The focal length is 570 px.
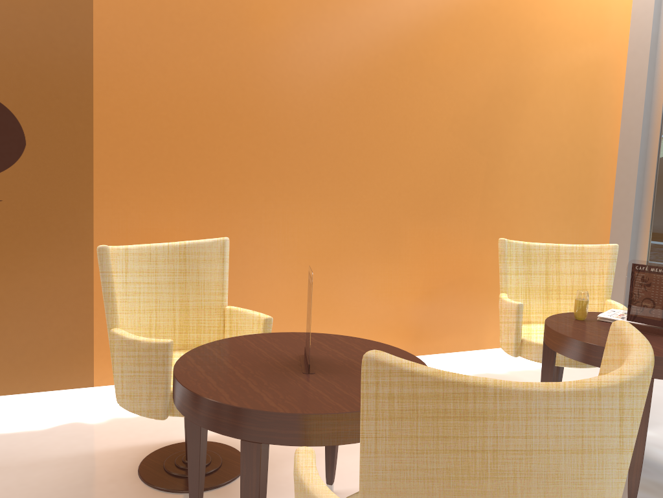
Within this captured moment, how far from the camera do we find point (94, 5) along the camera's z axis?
305cm

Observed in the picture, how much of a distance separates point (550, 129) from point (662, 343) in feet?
7.75

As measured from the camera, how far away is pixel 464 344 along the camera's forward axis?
14.2 ft

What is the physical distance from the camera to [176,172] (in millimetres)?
3326

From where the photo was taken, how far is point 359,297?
391 cm

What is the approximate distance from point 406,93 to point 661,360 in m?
2.33

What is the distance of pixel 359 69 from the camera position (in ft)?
12.2

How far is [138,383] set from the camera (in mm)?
2269

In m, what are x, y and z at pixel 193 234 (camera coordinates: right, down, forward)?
(-0.82, -0.09, 3.41)

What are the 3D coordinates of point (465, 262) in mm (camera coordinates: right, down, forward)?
(994, 103, 4247)

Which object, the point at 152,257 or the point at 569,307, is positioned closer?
the point at 152,257

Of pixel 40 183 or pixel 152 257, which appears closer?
pixel 152 257

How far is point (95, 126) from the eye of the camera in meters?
3.12

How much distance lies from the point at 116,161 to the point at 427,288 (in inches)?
88.5

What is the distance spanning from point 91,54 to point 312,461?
8.66 ft

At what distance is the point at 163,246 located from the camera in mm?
2783

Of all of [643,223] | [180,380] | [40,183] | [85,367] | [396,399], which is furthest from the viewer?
[643,223]

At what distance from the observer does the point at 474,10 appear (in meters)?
4.02

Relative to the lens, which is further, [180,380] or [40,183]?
[40,183]

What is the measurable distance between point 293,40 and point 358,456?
7.95 feet

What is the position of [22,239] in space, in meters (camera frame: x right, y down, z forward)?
(-1.64, -0.05, 3.04)

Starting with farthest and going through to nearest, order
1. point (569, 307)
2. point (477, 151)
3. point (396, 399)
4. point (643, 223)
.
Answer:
1. point (643, 223)
2. point (477, 151)
3. point (569, 307)
4. point (396, 399)

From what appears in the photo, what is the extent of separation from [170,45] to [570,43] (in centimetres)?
302
